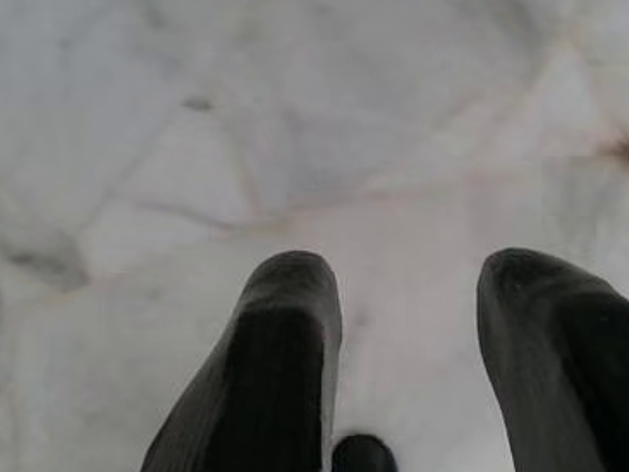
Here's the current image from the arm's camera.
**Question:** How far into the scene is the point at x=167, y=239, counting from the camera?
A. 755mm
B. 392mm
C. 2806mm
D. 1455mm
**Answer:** A

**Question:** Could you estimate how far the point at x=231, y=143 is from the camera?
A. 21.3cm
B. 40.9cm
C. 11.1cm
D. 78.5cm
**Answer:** D

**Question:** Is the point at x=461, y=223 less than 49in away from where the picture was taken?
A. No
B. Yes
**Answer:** B

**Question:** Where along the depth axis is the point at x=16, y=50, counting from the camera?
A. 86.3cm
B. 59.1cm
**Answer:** A

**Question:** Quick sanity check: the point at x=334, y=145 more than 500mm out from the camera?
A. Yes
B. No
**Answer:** A

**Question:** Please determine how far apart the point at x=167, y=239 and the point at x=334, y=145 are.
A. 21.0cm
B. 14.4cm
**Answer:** A

